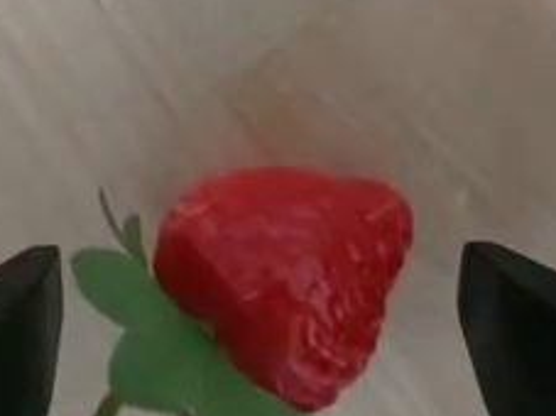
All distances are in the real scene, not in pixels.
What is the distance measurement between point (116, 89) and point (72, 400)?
5.3 centimetres

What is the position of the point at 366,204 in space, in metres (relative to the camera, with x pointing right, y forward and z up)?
(0.011, 0.105, 0.001)

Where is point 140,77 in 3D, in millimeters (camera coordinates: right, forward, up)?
(-20, 114, 19)

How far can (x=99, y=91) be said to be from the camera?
4.48 inches

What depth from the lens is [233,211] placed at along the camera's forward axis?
0.10m

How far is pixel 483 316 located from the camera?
0.10m

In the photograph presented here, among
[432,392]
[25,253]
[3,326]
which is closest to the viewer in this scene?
[3,326]

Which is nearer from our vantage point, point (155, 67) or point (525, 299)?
point (525, 299)

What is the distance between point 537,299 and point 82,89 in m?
0.07

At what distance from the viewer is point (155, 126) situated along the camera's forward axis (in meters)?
0.12

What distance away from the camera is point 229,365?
3.91 inches

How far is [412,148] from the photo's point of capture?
119 mm

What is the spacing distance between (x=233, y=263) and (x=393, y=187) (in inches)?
1.40

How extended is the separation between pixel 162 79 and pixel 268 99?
0.62 inches

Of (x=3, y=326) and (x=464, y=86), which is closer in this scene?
(x=3, y=326)

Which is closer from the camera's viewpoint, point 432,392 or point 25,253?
point 25,253

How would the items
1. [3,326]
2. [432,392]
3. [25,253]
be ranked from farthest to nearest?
[432,392], [25,253], [3,326]

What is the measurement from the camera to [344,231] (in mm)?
99

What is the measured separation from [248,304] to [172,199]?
31 millimetres

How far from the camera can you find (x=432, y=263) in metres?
0.12

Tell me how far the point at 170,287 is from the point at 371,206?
0.091 feet

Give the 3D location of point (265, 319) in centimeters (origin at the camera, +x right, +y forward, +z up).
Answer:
(-0.2, 9.4, -1.3)

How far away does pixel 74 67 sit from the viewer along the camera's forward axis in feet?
0.37
